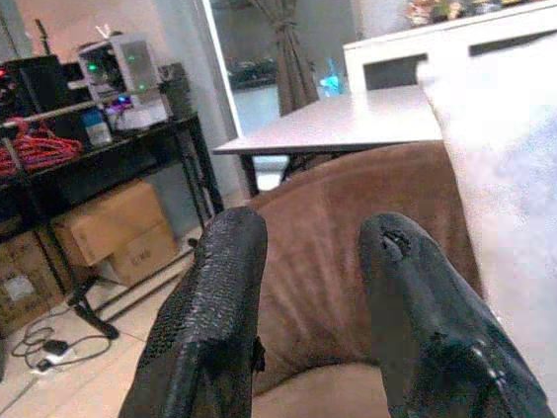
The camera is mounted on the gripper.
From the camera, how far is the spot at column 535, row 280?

Roughly 0.257 m.

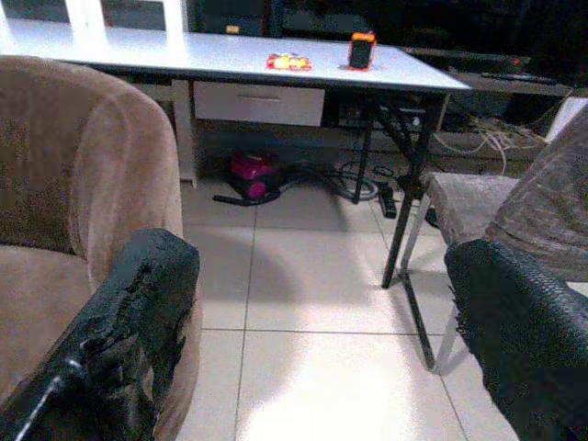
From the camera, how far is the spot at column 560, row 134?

Roughly 0.710 m.

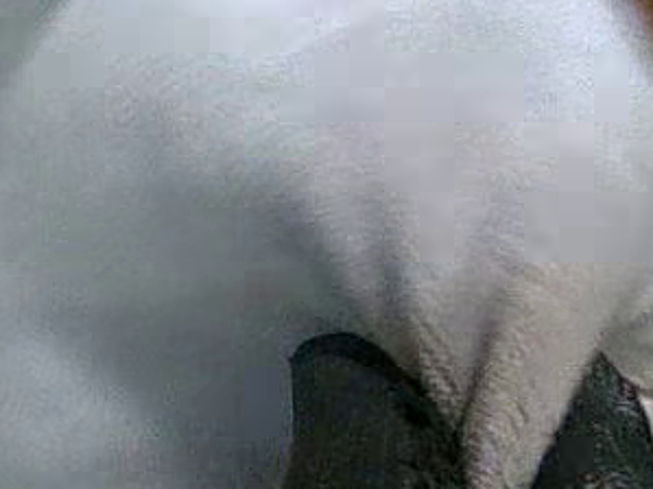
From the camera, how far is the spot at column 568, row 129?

Roughly 0.082 m.

